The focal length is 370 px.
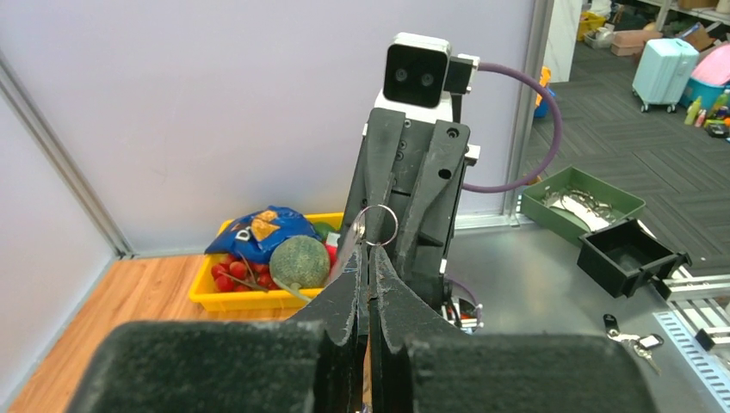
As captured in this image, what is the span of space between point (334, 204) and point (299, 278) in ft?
0.859

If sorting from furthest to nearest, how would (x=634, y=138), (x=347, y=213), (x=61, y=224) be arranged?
(x=634, y=138) > (x=61, y=224) > (x=347, y=213)

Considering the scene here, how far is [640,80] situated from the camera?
126.21 inches

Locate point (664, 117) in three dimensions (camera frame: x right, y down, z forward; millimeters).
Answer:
(2375, -753, 2989)

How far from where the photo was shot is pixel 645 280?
71.8 cm

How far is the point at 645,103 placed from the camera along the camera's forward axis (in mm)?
3115

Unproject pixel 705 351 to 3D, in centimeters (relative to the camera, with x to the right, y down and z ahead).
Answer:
(56.2, 23.8, 62.0)

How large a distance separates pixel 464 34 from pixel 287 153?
1.438 ft

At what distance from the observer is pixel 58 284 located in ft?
2.613

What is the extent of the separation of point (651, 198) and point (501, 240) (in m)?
1.910

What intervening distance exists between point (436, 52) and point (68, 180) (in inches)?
37.42

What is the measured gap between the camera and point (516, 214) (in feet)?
3.077

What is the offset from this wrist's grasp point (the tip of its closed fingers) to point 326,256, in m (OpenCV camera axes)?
(-0.089, 0.077, 0.603)

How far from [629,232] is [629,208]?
0.091 meters

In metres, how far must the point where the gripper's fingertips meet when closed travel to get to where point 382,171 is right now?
0.077

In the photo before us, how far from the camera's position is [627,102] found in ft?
10.678

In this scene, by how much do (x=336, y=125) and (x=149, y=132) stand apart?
40.6 cm

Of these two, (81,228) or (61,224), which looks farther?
(81,228)

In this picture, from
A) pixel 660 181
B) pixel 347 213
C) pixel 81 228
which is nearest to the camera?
pixel 347 213

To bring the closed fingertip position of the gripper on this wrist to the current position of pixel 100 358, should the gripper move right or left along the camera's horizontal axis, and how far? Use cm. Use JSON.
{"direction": "left", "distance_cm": 2.2}

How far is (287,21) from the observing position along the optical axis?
67.1 centimetres

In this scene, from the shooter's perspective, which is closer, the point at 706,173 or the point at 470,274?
the point at 470,274

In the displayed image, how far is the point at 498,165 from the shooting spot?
871 mm

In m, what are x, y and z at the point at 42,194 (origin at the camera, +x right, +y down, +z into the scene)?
(-0.698, -0.032, 0.780)

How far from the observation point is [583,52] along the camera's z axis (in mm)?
4465

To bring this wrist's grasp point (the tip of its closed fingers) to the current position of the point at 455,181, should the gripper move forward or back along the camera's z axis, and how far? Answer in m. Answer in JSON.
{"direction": "forward", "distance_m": 0.084}

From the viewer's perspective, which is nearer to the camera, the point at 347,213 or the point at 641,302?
the point at 347,213
